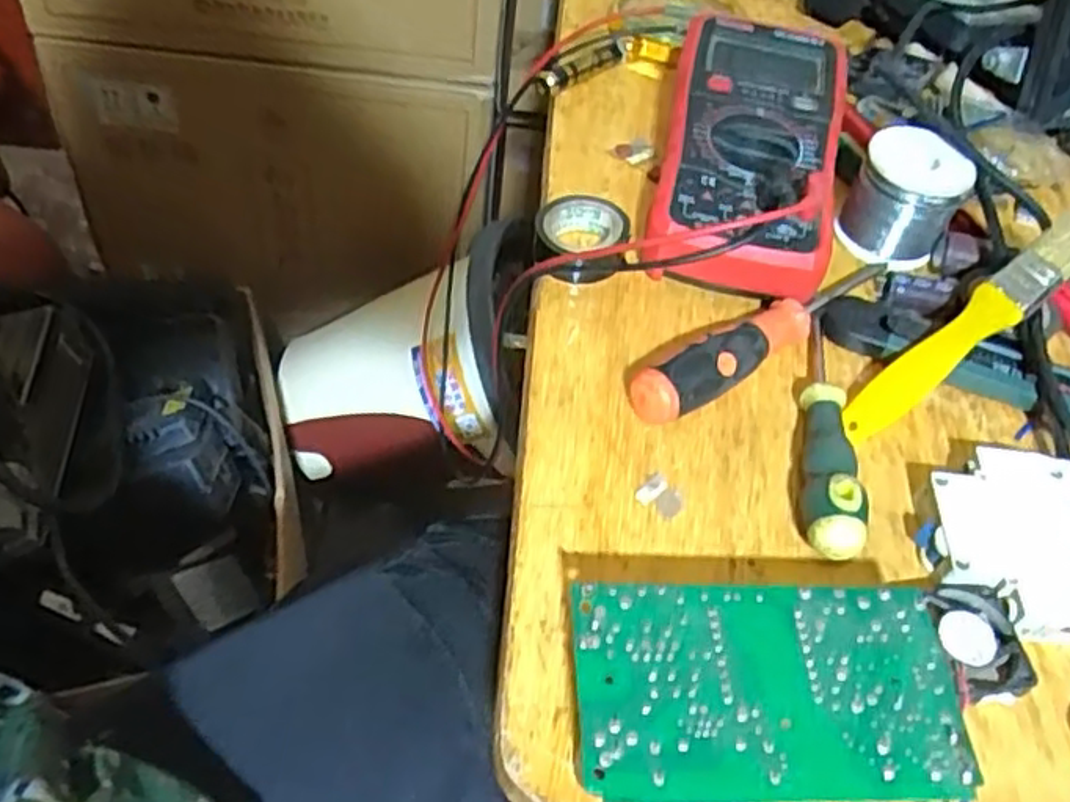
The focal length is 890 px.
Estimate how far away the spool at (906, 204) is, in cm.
47.0
